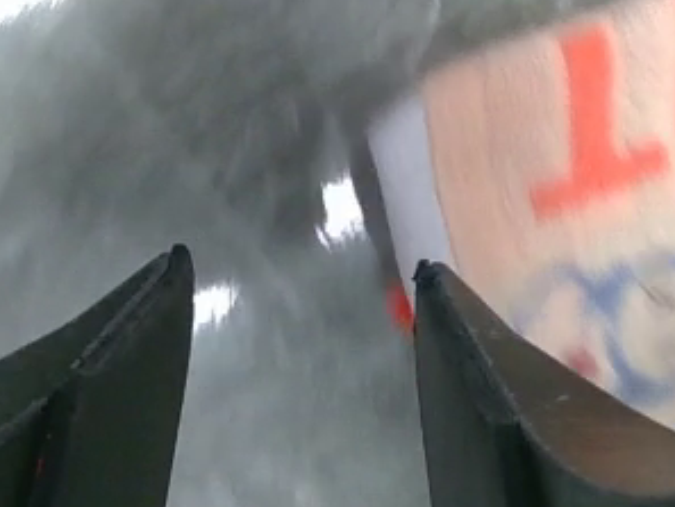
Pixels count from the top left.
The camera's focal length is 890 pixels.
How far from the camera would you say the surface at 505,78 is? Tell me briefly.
7.9 inches from the camera.
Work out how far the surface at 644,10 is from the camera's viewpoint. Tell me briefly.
Estimated at 7.9 inches.
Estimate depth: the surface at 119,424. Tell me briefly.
4.0 inches, roughly.
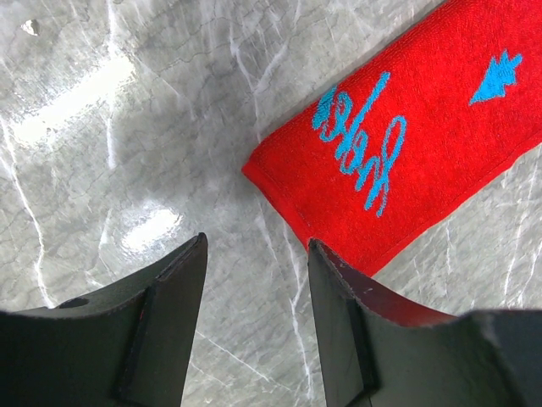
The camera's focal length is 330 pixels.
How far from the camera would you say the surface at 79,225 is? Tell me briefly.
6.9 inches from the camera.
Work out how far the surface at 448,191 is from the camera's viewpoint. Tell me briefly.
Estimated at 9.0 inches.
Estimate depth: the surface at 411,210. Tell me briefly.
8.9 inches, roughly.
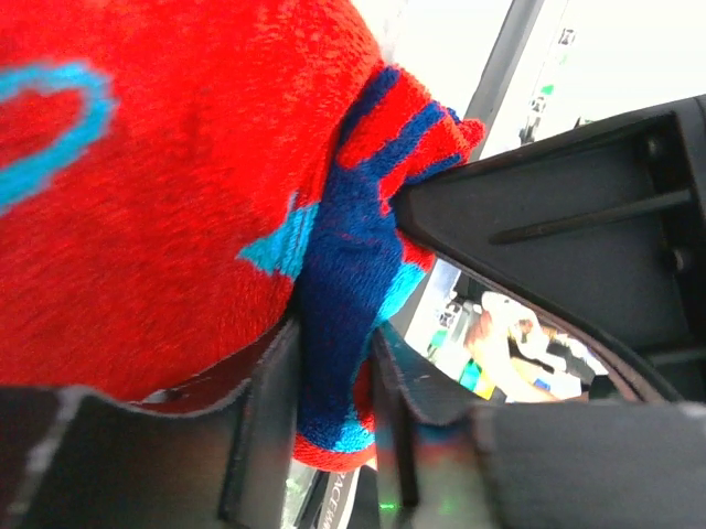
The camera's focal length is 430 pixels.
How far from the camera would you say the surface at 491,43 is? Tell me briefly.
11.0 inches from the camera.
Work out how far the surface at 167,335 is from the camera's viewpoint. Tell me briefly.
Estimated at 3.8 inches.
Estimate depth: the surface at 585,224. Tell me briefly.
4.6 inches, roughly.
